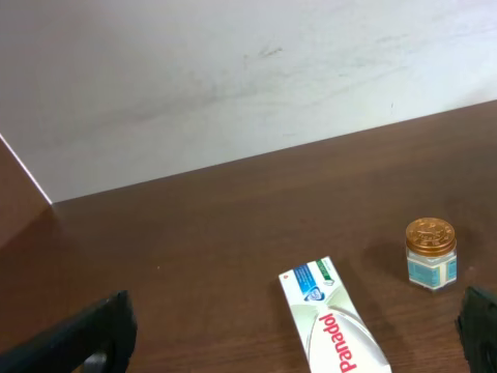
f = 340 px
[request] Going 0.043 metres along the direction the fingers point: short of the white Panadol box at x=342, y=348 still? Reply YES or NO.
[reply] YES
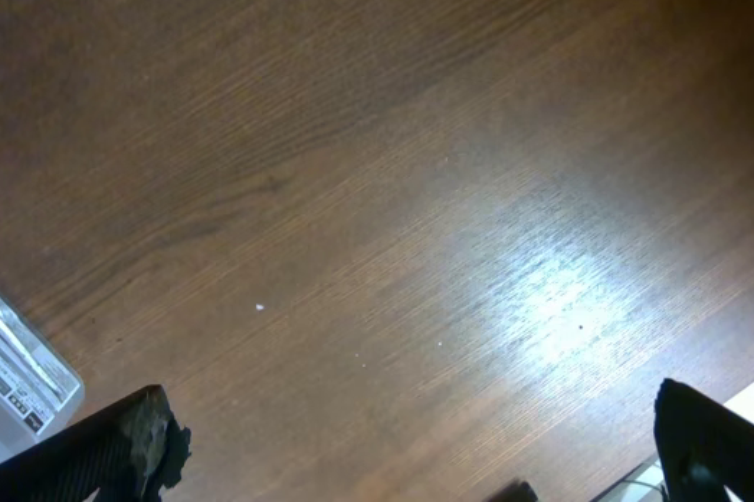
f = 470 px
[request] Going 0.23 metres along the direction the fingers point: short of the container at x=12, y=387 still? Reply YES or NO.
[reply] NO
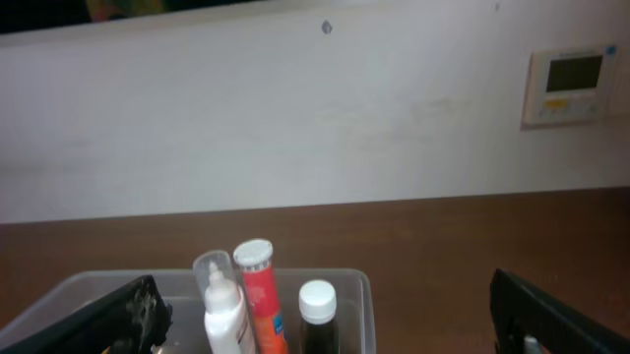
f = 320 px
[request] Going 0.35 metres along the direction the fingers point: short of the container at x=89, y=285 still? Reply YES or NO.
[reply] NO
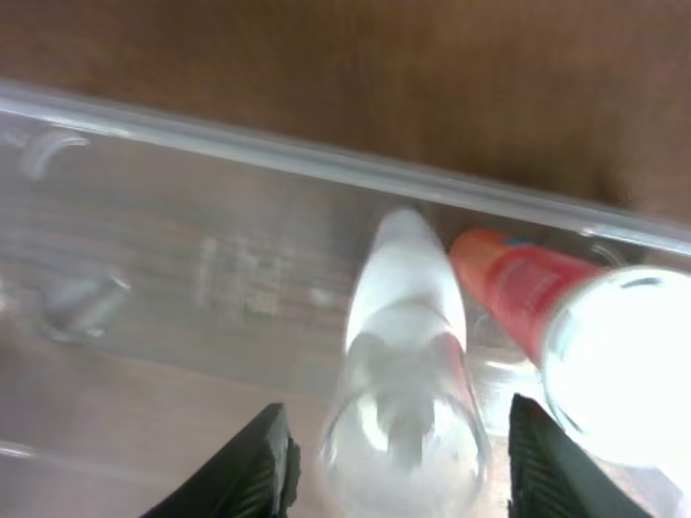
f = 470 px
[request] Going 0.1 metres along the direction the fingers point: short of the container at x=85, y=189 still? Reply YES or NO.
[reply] YES
